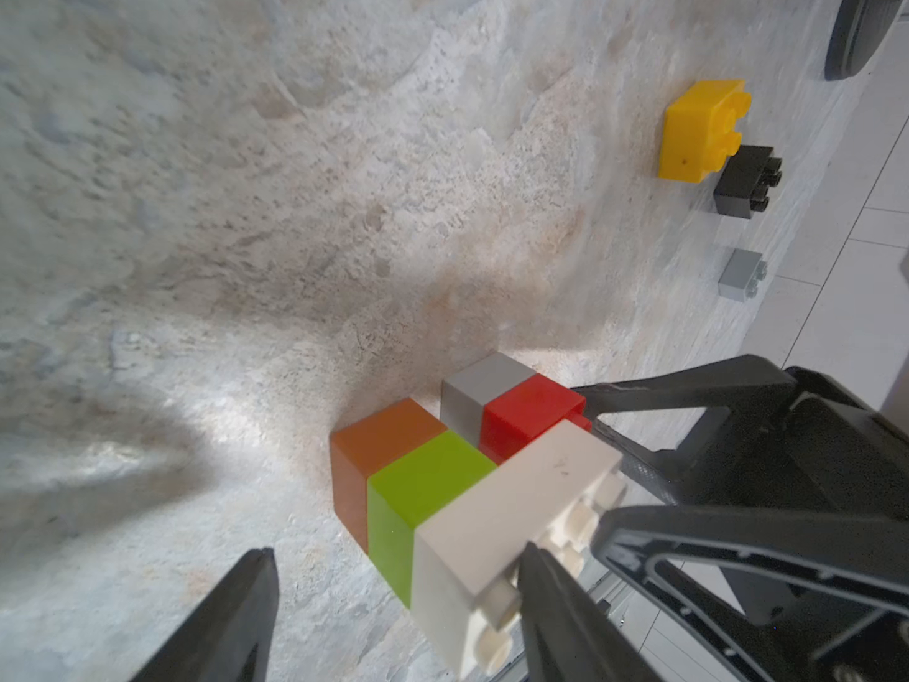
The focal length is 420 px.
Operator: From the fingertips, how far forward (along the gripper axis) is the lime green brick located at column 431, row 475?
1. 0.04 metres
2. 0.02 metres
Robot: 2.
